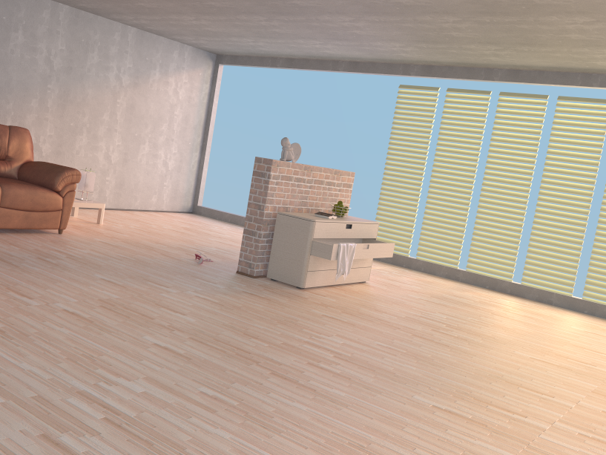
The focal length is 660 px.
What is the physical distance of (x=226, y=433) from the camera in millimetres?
2565

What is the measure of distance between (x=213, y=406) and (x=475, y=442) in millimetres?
1157

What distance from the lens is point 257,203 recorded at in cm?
579

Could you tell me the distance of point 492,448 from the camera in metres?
2.89

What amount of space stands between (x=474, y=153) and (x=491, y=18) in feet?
8.22

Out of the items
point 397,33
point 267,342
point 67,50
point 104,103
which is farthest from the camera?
point 104,103

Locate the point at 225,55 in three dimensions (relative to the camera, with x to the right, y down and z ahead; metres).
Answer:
(-1.18, -2.61, 9.87)

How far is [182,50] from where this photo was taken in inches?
370

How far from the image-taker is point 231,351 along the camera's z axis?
142 inches

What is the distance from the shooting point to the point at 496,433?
10.1 feet

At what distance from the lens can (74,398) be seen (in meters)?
2.63

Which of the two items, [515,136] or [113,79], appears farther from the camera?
[113,79]

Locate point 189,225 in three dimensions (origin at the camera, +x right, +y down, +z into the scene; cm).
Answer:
(-151, -3, 871)

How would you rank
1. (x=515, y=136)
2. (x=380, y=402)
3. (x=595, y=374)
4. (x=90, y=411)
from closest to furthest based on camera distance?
1. (x=90, y=411)
2. (x=380, y=402)
3. (x=595, y=374)
4. (x=515, y=136)

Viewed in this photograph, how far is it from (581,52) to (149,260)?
4.34 meters

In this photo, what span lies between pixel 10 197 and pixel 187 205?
172 inches

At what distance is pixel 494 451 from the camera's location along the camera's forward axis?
2.86 meters

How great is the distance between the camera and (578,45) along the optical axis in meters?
5.82

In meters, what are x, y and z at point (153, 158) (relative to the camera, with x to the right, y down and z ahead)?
(-2.15, -0.99, 9.35)

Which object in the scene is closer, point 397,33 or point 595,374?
point 595,374

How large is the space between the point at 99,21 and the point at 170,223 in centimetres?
271

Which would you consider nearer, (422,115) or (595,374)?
(595,374)

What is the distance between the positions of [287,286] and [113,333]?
90.6 inches
